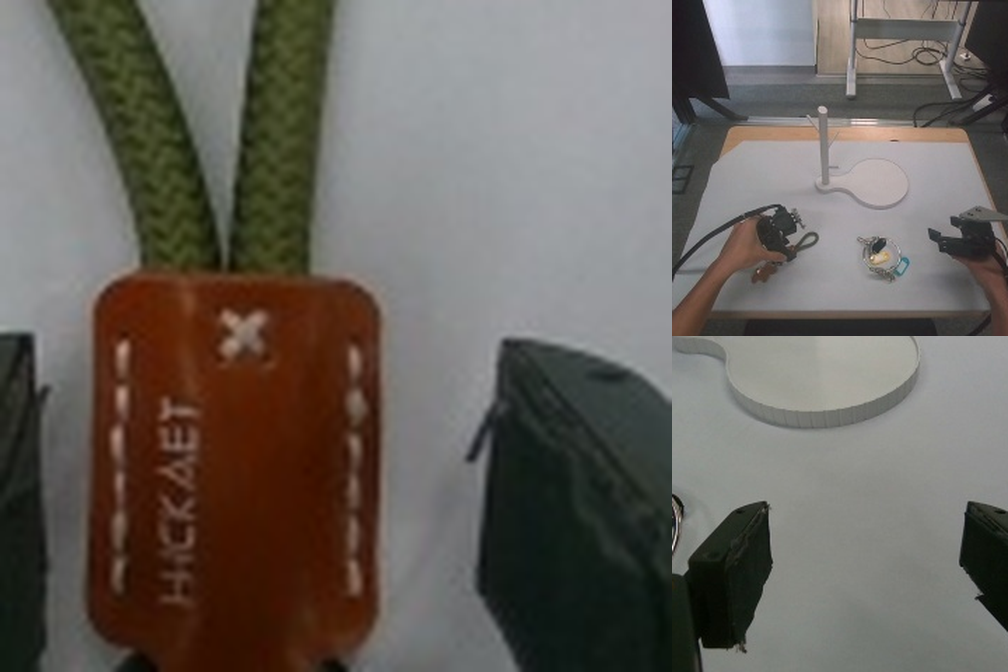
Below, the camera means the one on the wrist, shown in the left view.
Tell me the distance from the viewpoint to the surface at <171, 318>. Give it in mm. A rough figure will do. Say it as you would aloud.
one hundred eight millimetres

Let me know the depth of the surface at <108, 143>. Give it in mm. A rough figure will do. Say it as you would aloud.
one hundred nineteen millimetres

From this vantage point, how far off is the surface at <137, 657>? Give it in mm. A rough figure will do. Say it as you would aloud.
one hundred thirteen millimetres

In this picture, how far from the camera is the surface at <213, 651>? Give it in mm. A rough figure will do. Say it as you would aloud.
one hundred ten millimetres

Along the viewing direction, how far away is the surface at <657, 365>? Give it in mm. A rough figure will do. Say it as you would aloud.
one hundred twenty-nine millimetres

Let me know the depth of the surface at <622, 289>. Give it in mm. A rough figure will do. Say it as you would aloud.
one hundred twenty-eight millimetres

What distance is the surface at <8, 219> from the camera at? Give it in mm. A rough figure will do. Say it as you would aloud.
one hundred eighteen millimetres

